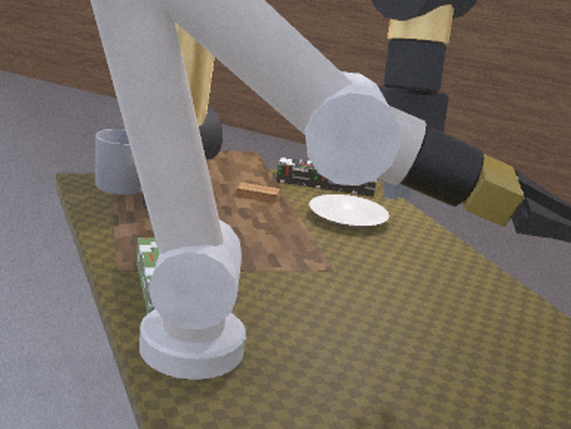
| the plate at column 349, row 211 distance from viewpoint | 129.3 cm |
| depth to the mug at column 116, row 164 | 121.9 cm |
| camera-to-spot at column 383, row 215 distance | 126.2 cm |
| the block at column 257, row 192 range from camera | 129.2 cm |
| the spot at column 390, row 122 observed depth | 68.9 cm |
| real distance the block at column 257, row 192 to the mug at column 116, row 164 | 25.4 cm |
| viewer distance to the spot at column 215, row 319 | 74.8 cm |
